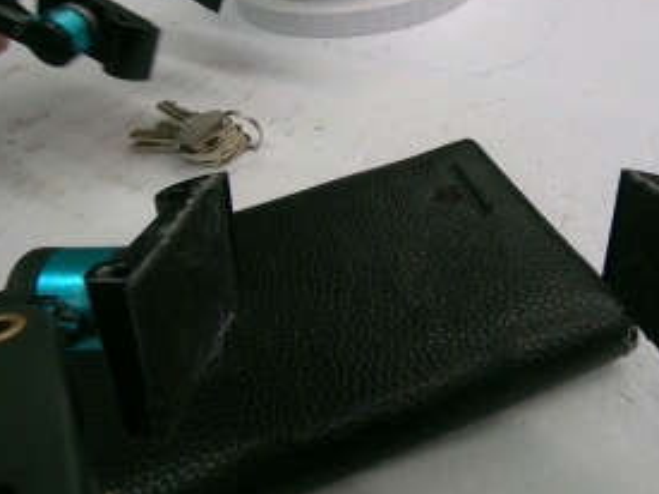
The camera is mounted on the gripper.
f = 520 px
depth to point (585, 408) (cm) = 13
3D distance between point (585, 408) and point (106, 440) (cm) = 11
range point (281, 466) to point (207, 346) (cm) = 4
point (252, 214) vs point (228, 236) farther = point (252, 214)
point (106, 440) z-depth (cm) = 12
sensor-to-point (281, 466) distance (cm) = 12
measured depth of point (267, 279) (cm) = 16
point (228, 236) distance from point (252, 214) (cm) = 7
